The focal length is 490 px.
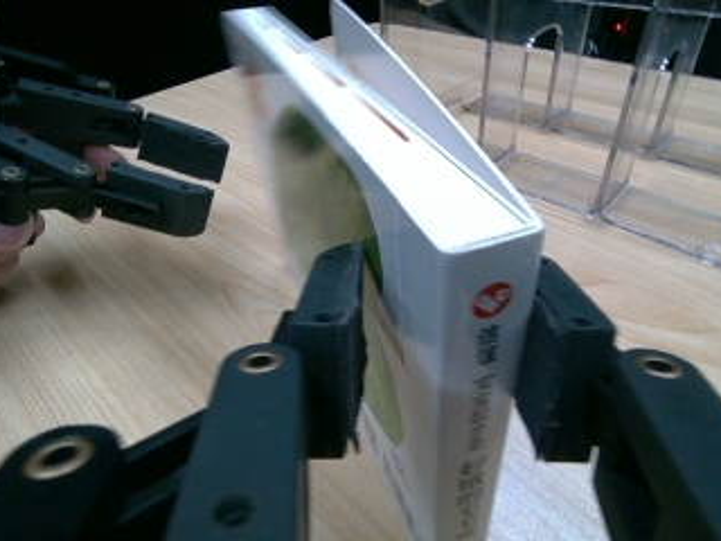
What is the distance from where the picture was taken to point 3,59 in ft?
0.715

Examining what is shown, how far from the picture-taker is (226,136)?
1.362 ft

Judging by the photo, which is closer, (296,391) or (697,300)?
(296,391)

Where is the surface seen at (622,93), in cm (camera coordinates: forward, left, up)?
(42.2, -23.5, 15.8)

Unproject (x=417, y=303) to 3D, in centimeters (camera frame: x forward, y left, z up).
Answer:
(8.1, -1.0, -0.5)

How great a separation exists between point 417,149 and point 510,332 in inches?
1.48

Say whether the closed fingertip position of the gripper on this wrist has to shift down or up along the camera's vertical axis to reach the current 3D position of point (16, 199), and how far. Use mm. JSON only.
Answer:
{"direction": "up", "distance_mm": 31}

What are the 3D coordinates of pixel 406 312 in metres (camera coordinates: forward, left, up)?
(0.087, -0.008, -0.007)

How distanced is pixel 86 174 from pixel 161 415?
0.098 m

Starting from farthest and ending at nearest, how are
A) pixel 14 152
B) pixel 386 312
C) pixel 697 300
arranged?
pixel 697 300 > pixel 14 152 > pixel 386 312

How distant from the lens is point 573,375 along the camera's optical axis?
0.242 ft

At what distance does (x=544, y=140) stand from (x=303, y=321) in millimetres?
340

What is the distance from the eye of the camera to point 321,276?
89 mm

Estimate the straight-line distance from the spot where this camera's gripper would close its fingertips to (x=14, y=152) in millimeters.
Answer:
166

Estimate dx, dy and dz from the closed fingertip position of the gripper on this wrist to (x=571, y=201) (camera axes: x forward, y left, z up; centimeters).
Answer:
(18.2, -11.4, 4.9)

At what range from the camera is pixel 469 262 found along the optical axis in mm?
70

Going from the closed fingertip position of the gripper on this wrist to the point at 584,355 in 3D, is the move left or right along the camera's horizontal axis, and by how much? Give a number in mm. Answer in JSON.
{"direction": "right", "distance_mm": 18}

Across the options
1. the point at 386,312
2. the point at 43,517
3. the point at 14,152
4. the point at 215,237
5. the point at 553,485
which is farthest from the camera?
the point at 215,237

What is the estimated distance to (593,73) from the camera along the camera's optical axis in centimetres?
46.5

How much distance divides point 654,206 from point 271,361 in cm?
28.9

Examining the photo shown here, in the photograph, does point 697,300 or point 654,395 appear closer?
point 654,395

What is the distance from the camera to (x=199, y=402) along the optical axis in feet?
0.677

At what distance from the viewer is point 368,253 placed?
0.099 metres

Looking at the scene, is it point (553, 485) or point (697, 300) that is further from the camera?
point (697, 300)

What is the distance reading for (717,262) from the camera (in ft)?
0.783

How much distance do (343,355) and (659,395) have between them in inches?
1.73

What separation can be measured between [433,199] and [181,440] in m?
0.051
